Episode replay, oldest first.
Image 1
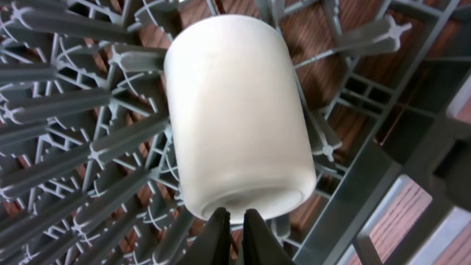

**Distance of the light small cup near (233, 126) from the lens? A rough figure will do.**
10 cm

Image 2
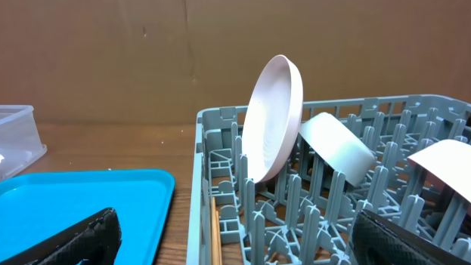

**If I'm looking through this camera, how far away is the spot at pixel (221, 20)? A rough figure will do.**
53 cm

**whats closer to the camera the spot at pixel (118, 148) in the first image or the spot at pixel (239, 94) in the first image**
the spot at pixel (239, 94) in the first image

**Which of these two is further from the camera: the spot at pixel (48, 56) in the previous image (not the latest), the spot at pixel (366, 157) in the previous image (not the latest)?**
the spot at pixel (48, 56) in the previous image (not the latest)

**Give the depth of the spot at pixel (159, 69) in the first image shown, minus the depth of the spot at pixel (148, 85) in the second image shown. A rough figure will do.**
-46 cm

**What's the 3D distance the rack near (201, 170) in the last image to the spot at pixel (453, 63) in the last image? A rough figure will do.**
61 cm

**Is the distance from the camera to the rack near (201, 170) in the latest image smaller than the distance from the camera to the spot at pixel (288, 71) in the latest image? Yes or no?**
yes

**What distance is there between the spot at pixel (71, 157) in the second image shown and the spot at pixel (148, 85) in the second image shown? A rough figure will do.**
23 cm

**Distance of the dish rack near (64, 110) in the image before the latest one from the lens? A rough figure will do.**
17 cm

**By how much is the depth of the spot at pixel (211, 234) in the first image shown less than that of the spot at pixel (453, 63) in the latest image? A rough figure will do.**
46 cm

